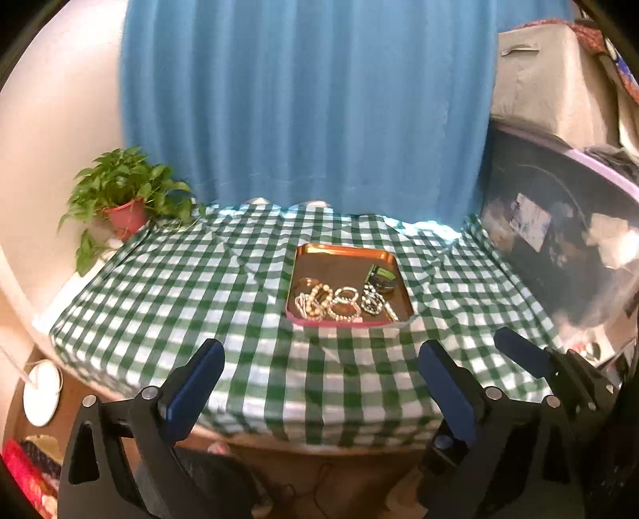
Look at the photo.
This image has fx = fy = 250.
1. Work out which of the point at 225,448 and the point at 268,416 is closer to the camera. Tell me briefly.
The closer one is the point at 268,416.
2. Depth reading at the point at 292,333? In centimetres, please. Tell me briefly.
Somewhere near 42.5 centimetres.
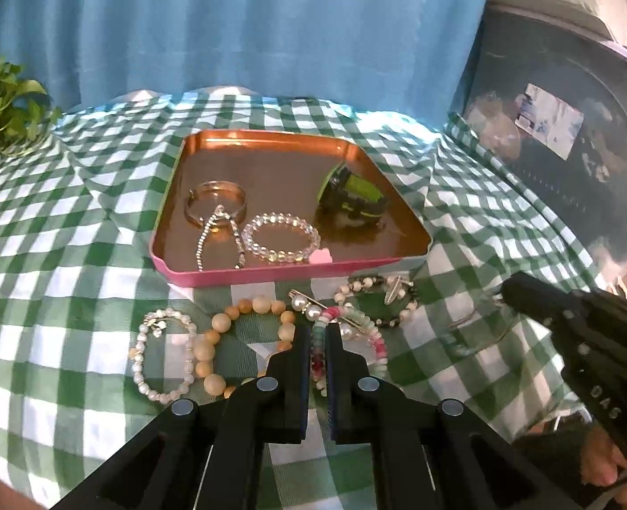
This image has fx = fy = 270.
3. Work out which of the point at 430,176 and the point at 291,59 is closer to the camera. Tell me briefly.
The closer one is the point at 430,176.
4. Depth reading at the point at 397,172? In centimetres, please. Tell me briefly.
Somewhere near 38.6 centimetres.
